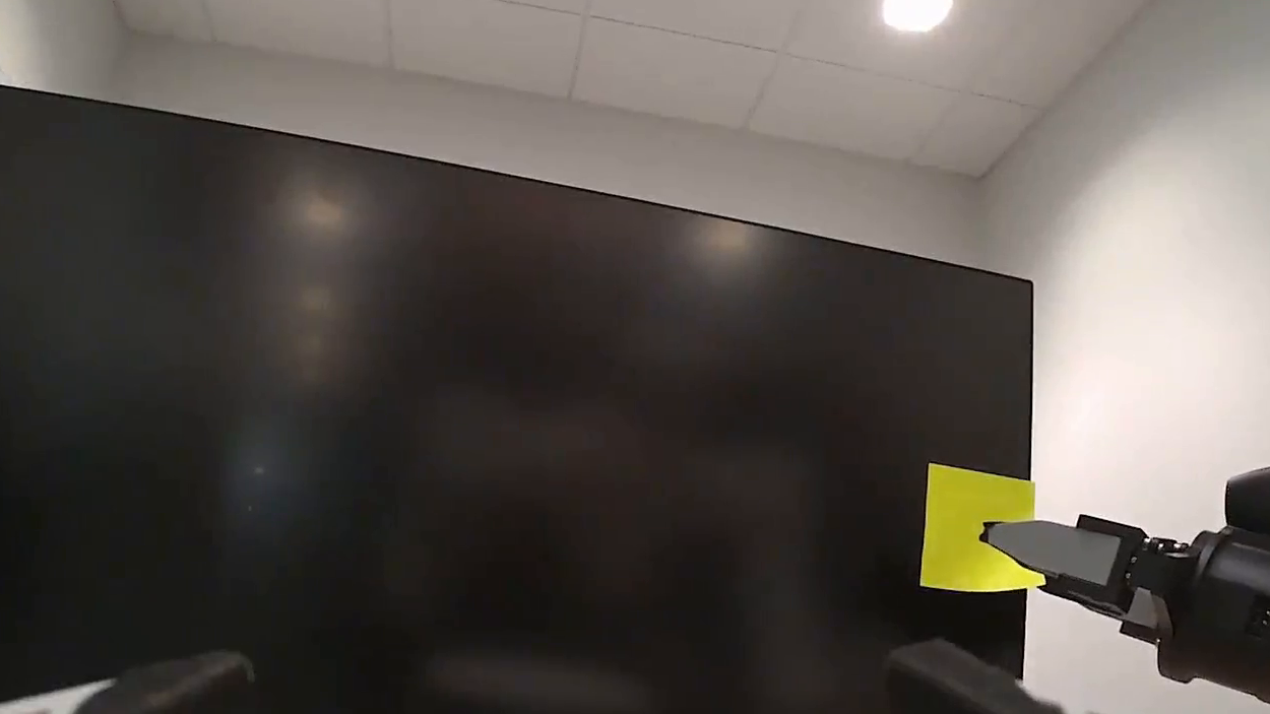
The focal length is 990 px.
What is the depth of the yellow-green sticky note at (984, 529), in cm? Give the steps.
Real size: about 7.4 cm
Opposite edges: (980, 591), (989, 473)
Size in the image = sqrt((989 - 980)^2 + (591 - 473)^2) = 118 px
Depth = focal length * real size / size in the image = 990 * 7.4 / 118 = 62.1 cm
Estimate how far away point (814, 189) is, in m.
3.41
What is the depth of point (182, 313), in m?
0.53
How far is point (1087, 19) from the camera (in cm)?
266.1
